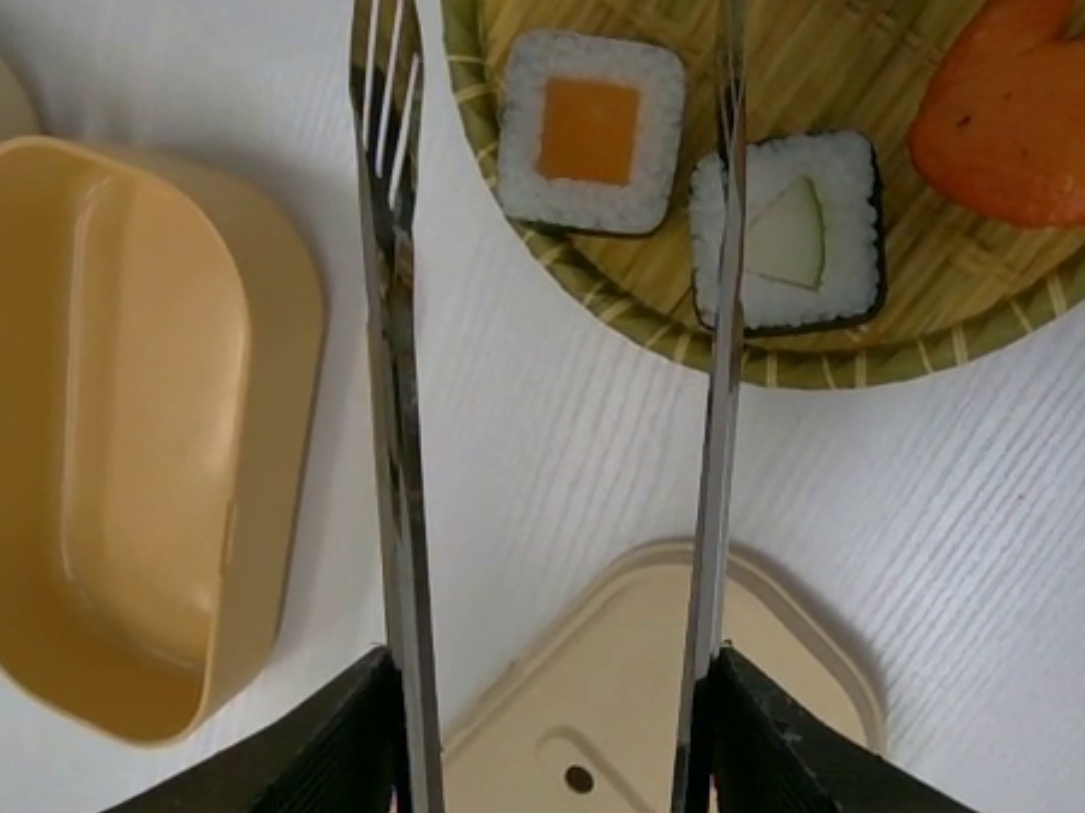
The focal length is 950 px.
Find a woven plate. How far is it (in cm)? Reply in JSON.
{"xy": [850, 32], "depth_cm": 21.2}
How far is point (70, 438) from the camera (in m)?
0.328
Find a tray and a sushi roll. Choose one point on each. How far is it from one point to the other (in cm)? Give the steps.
Tray: at (138, 306), depth ≈ 30.3 cm
Sushi roll: at (593, 104), depth ≈ 20.7 cm
Difference across the image ≈ 14.7 cm
Depth difference = 30.3 - 20.7 = 9.6 cm
Straight-line distance = sqrt(difference across the image^2 + depth difference^2) = sqrt(14.7^2 + 9.6^2) = 17.6 cm
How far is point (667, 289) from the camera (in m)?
0.235
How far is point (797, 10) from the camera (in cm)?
21.4
